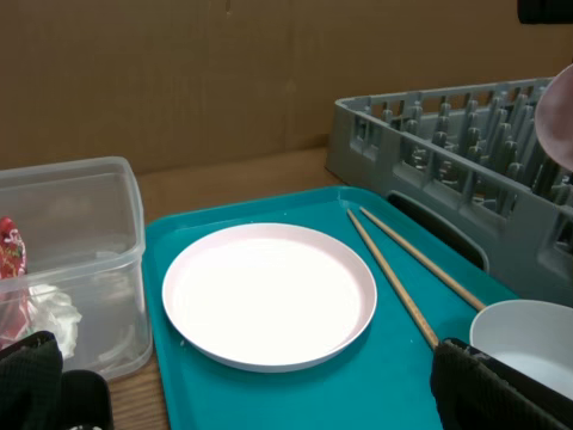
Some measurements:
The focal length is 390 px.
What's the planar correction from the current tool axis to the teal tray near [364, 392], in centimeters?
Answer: 8.3 centimeters right, then 16.0 centimeters down
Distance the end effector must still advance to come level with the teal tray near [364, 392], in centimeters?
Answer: 12.0 centimeters
